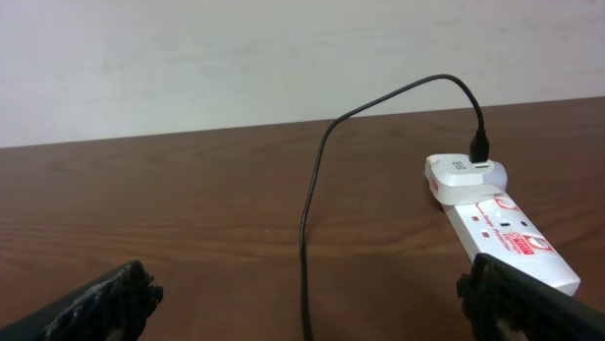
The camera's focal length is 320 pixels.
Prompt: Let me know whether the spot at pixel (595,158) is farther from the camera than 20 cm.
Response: yep

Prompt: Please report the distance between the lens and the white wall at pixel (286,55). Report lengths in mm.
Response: 557 mm

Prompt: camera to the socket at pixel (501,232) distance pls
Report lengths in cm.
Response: 28.8 cm

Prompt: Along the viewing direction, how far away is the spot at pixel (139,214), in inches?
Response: 16.6 in

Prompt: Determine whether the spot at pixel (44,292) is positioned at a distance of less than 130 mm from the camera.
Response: nope

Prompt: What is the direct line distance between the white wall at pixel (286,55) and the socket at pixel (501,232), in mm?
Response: 427 mm

